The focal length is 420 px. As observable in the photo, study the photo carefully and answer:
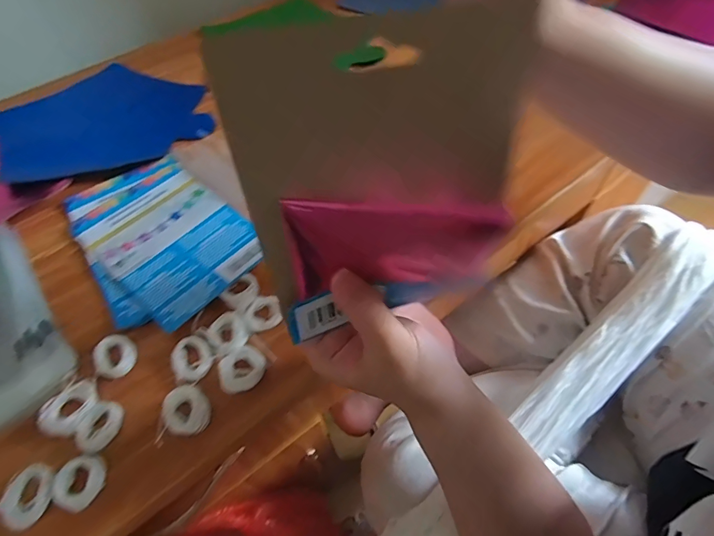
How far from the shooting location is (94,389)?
0.991 feet

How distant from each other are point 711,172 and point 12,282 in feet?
1.814

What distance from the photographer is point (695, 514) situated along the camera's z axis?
0.892 ft

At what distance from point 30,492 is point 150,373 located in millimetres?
96

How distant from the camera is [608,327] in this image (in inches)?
17.81

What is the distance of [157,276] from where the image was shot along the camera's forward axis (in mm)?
357

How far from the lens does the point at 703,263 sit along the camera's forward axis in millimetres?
466

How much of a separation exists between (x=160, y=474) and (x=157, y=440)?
22mm

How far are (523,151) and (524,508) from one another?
0.334 meters

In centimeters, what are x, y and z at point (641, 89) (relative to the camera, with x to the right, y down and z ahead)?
(16.5, -10.4, 24.1)

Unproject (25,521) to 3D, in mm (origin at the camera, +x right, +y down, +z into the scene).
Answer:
(-208, 159, 261)

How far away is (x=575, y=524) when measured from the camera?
33.9cm

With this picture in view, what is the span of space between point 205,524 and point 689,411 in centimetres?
53.1

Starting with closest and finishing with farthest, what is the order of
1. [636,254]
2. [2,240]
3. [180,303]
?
[180,303] → [2,240] → [636,254]

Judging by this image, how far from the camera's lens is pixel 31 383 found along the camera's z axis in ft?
1.002

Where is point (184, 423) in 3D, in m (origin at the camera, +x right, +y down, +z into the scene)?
(-0.118, 0.107, 0.285)

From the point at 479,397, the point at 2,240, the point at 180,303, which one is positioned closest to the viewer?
the point at 479,397

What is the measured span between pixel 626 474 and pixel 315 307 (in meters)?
0.540

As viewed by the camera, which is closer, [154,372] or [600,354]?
[154,372]

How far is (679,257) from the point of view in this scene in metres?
0.475

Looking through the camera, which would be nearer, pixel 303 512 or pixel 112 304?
pixel 112 304

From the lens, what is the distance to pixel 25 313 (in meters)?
0.340

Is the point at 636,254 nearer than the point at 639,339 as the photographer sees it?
No
